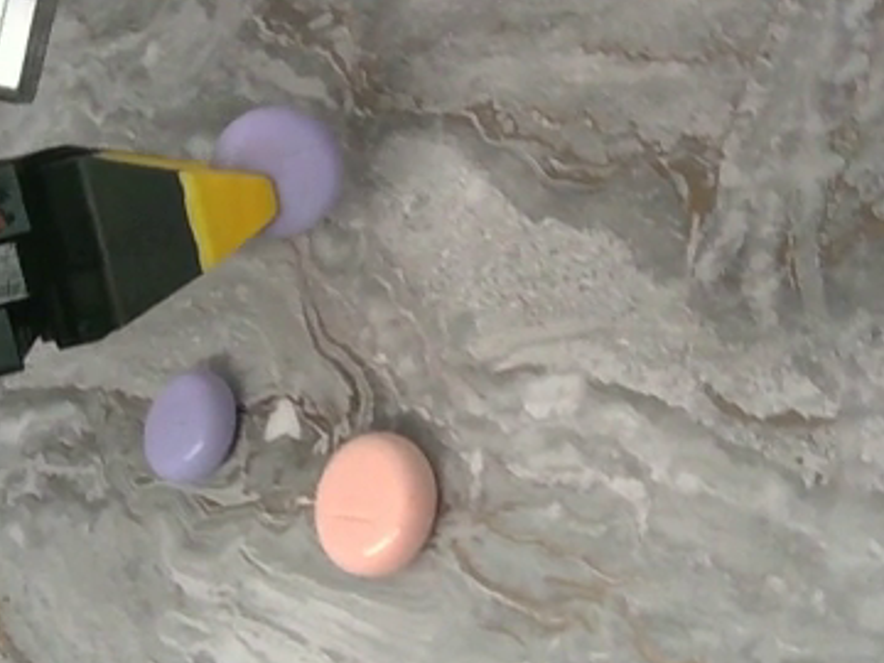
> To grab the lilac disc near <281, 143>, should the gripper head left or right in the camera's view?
left
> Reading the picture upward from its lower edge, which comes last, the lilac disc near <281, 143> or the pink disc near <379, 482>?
the lilac disc
